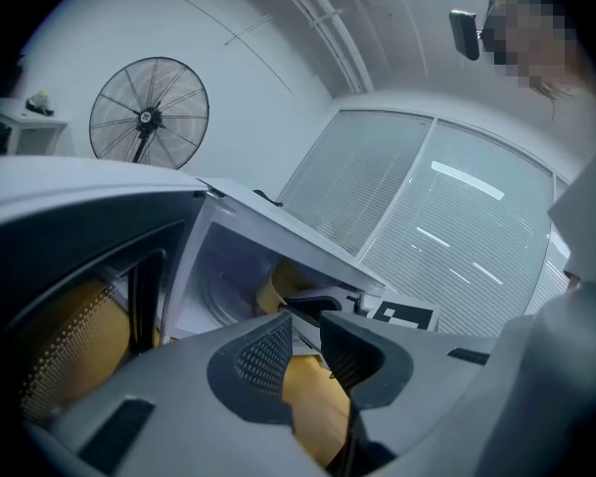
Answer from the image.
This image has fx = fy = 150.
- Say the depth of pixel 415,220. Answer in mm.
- 762 millimeters.
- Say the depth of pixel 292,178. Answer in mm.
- 1568 millimeters.
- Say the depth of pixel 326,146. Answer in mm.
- 1409 millimeters.
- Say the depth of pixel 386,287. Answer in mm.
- 270 millimeters.
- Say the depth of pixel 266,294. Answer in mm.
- 222 millimeters.
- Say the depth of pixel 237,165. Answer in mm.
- 1305 millimeters.
